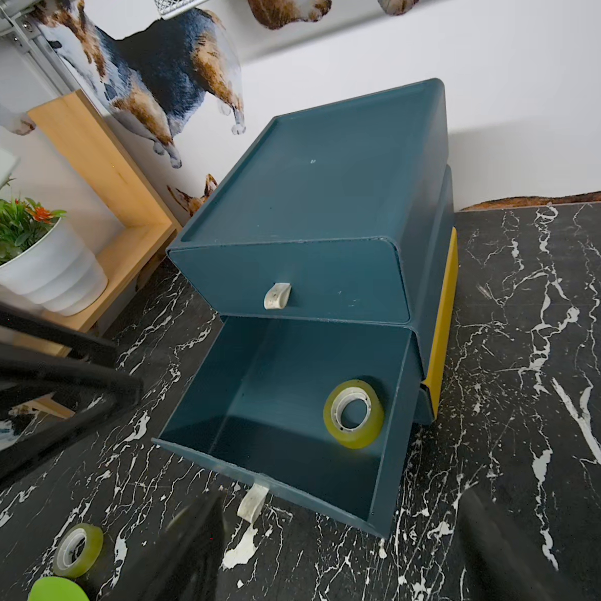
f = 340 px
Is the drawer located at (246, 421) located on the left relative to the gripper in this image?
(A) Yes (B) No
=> A
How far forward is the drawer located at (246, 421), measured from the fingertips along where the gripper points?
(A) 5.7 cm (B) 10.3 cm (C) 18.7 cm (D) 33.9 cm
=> C
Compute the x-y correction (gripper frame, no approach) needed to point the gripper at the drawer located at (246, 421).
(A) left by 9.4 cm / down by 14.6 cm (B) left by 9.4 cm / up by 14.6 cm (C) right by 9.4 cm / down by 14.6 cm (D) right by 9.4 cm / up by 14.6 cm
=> A
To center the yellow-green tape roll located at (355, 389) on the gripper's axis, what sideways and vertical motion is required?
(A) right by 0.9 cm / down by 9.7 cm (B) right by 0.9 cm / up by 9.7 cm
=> A
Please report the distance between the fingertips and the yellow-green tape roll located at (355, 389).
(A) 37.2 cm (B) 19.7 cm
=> B
